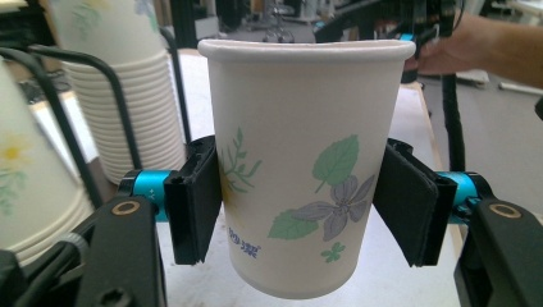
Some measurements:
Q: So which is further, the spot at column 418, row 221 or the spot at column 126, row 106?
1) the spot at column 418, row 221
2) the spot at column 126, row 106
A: 2
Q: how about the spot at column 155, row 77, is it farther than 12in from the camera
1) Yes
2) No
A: 2
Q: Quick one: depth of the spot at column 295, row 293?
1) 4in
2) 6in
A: 1
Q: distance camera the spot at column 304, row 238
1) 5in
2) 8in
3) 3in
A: 3
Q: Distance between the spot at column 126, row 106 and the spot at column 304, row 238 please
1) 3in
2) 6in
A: 2
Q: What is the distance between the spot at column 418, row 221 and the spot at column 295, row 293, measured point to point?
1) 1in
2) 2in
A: 2
